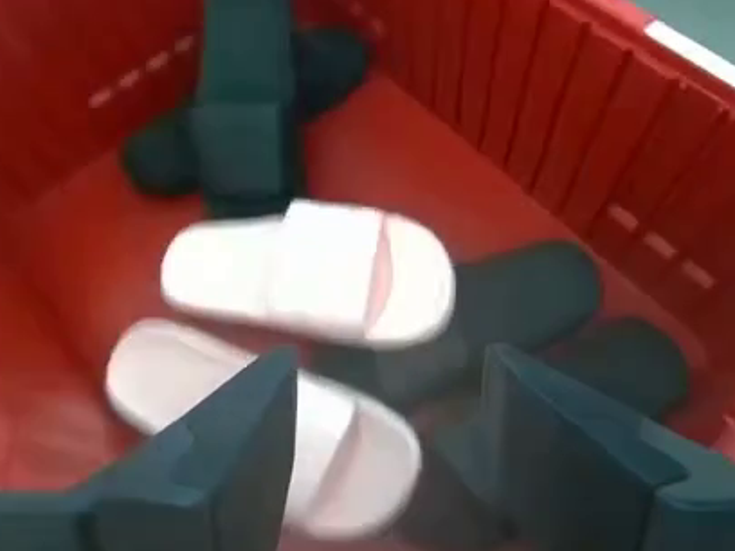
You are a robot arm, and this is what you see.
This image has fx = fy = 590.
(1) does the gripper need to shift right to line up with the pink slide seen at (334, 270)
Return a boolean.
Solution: false
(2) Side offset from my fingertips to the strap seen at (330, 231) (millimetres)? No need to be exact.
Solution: 22 mm left
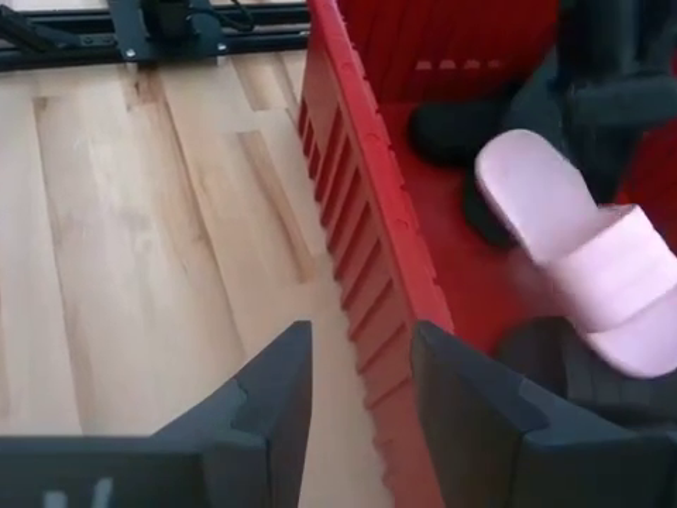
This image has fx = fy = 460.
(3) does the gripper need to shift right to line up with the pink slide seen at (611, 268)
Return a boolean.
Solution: true
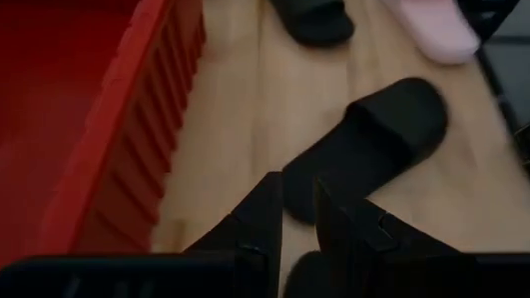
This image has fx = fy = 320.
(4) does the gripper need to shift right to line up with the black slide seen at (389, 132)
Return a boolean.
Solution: true
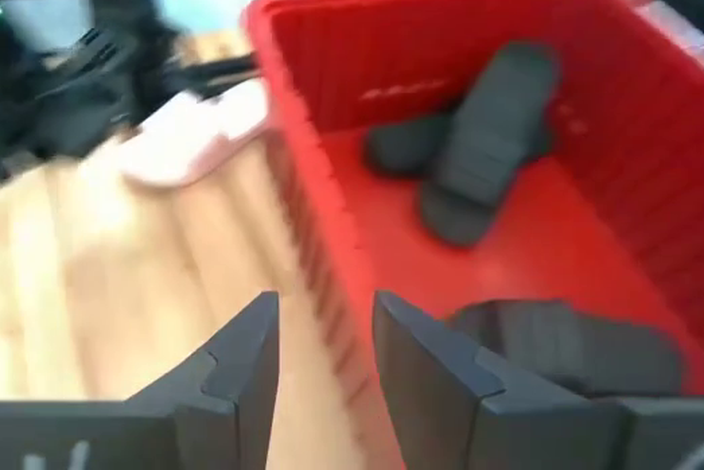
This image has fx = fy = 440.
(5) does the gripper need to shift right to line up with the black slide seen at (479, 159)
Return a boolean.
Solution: true
